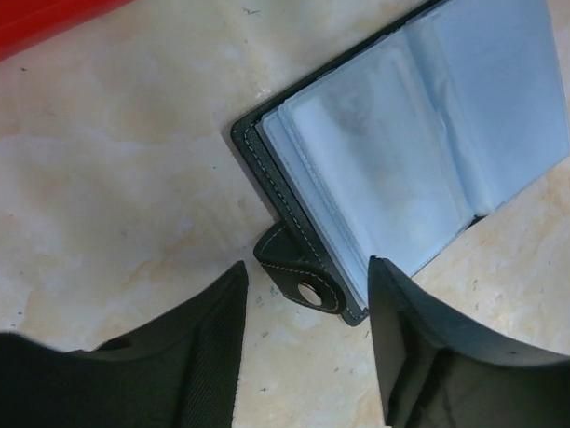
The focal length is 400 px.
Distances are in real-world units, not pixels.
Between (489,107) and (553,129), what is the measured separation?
42mm

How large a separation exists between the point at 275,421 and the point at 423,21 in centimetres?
18.0

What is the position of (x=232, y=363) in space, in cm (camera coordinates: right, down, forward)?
(-1.4, 4.1, 11.1)

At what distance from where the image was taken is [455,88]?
165mm

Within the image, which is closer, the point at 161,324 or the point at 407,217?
the point at 161,324

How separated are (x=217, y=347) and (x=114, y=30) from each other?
102 mm

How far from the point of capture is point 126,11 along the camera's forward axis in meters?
0.129

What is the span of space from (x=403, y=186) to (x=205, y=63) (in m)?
0.092

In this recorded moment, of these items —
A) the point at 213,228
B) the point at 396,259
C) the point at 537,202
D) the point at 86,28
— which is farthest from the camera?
the point at 537,202

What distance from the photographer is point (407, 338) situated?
0.289ft

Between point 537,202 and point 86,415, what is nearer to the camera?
point 86,415

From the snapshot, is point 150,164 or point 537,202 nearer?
point 150,164

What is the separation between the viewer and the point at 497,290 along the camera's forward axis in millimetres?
219

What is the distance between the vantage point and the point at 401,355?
0.093 m

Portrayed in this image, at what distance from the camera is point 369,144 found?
0.159m

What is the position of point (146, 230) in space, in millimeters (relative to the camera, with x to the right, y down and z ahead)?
(-48, 6, 144)

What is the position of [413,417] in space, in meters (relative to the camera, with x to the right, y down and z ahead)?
(0.027, 0.042, 0.081)

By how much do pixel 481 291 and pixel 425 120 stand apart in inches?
4.20

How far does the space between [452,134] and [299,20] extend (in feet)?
0.264

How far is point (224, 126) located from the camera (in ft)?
0.482

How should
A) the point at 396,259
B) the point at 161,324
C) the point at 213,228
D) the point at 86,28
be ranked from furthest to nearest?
the point at 396,259 → the point at 213,228 → the point at 86,28 → the point at 161,324

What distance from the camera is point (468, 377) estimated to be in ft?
0.179

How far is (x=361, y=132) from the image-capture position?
157 millimetres
